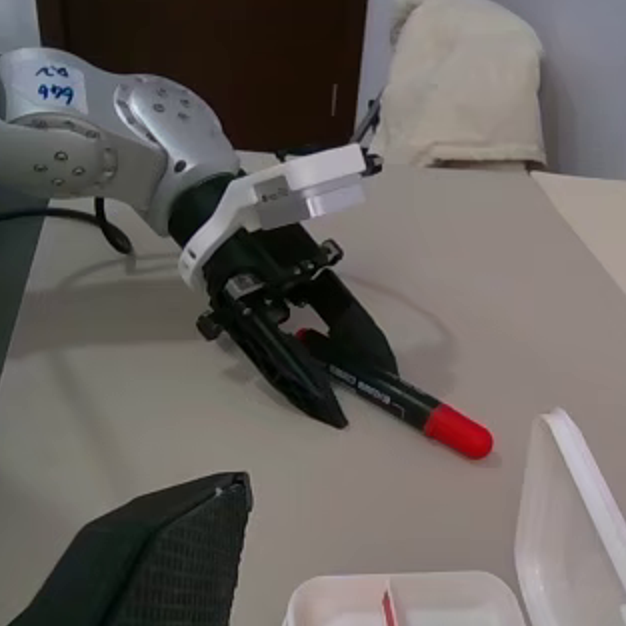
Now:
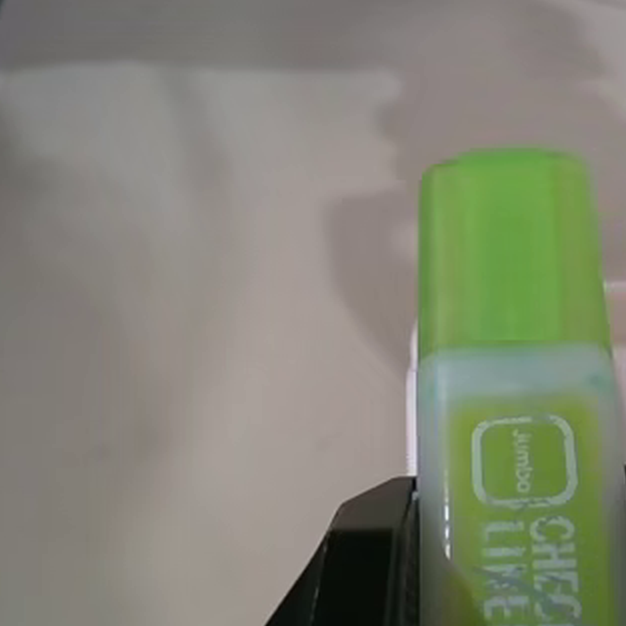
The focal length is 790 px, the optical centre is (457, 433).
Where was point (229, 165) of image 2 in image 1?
hidden
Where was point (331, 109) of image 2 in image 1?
[288, 471]
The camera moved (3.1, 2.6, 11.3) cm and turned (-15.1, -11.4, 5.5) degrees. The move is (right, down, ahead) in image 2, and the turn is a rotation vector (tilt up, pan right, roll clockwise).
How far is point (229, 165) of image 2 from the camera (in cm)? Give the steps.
In image 1: hidden, so can't triangulate
Depth ≈ 22.8 cm
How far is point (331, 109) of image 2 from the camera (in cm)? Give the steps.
In image 1: (288, 471)
Lens distortion: small
With the camera's turn undone = (288, 471) rotated by (15.1, 11.4, -5.5) degrees = (441, 270)
Shift in y = 270 - 109 = 161 px
Pixels from centre = 270 - 433 = -163 px
Depth = (focal length * move down - pixels from centre * move ahead) / shift = (790 * 2.6 - (-163) * 11.3) / 161 = (2054 - (-1841.9)) / 161 = 3895.9 / 161 = 24.2 cm
